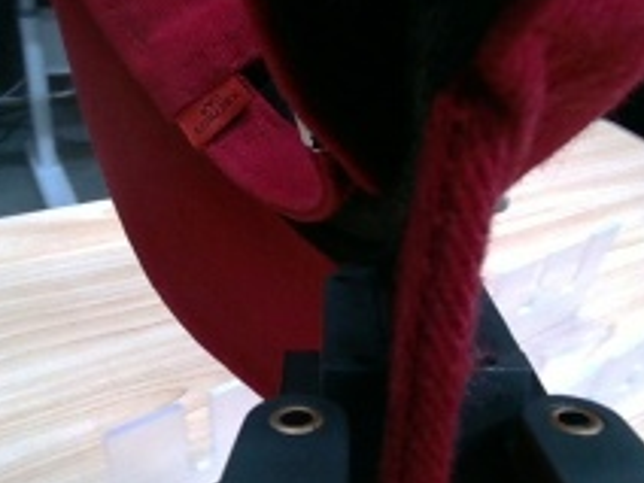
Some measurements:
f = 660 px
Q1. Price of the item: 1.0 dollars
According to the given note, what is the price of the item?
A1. The price of the item is 1.0 dollars.

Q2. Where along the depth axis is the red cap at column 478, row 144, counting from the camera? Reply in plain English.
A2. Seen from the camera, the red cap at column 478, row 144 lies at a depth of 0.06 meters.

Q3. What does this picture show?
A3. A black gripper is up close to a red fabric cap above a light wooden table.

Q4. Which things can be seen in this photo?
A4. red cap, black gripper, wooden table, clear plastic pieces

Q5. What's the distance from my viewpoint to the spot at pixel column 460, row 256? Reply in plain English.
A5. The distance between the lens and the spot at pixel column 460, row 256 is 0.07 meters.

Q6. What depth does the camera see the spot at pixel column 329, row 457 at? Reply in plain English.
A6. From the lens, the spot at pixel column 329, row 457 is about 0.07 meters away.

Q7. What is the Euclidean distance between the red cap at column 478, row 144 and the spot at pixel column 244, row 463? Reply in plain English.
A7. A string stretched from the red cap at column 478, row 144 to the spot at pixel column 244, row 463 would measure 0.04 meters.

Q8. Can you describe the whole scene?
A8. A red cap with a small orange-red tag on its strap fills much of the view, right by a black gripper with two brass-coloured rings. Below is a light wood-grain tabletop with some clear plastic pieces on it. The background beyond the table is dark and blurry.

